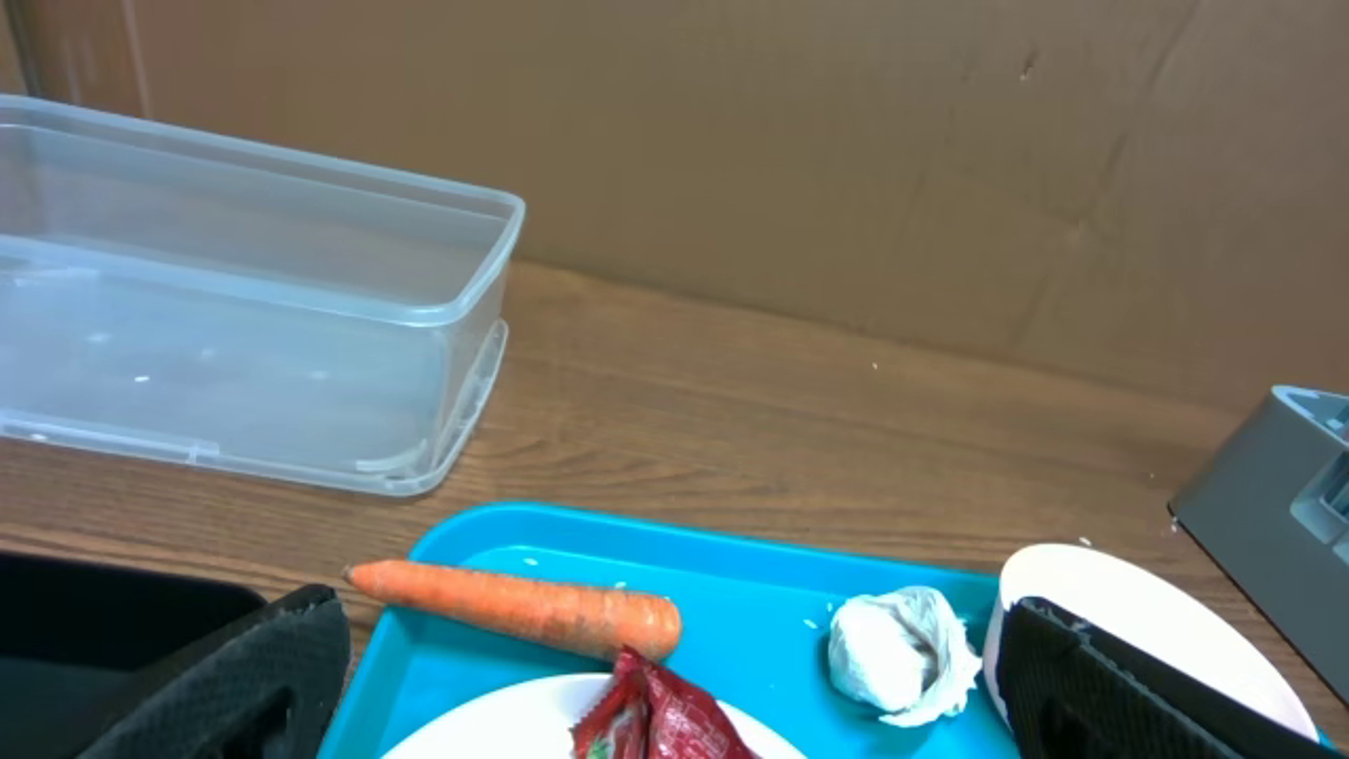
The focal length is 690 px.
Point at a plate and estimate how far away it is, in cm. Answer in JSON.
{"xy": [513, 724], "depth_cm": 23.2}
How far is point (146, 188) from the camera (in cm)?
42.7
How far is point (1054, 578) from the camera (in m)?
0.32
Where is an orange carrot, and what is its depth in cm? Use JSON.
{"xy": [587, 620], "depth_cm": 26.1}
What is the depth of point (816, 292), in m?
0.62
